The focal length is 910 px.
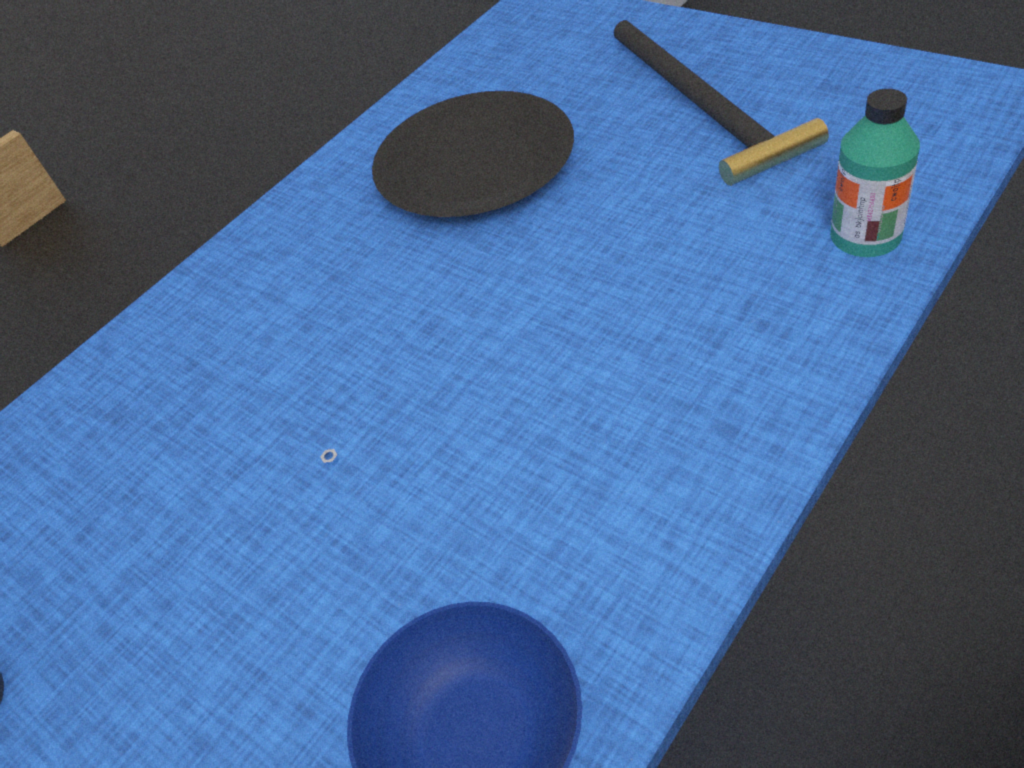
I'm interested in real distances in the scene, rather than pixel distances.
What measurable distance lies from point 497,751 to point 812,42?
0.85 m

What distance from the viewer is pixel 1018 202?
208.3 centimetres

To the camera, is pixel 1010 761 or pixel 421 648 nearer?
pixel 421 648

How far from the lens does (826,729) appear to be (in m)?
1.42

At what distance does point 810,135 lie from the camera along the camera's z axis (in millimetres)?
895

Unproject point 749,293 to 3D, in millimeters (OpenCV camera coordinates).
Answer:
(210, -80, 803)

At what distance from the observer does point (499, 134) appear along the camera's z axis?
1.02 metres

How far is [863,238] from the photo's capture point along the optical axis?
2.596 ft

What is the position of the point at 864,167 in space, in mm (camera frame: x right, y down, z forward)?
(287, -176, 739)

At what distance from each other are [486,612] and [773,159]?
54.2 cm

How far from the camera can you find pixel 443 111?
104.5 cm

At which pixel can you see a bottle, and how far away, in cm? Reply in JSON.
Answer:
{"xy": [875, 178], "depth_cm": 74.2}

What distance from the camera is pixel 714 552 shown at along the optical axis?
0.65 meters

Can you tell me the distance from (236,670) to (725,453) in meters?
0.40

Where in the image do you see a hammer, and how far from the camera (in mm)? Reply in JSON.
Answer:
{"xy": [725, 113], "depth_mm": 941}

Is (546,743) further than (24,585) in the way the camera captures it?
No

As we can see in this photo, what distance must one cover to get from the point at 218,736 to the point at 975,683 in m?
1.25

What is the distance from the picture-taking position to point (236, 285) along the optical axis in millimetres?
935

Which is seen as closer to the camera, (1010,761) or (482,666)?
(482,666)
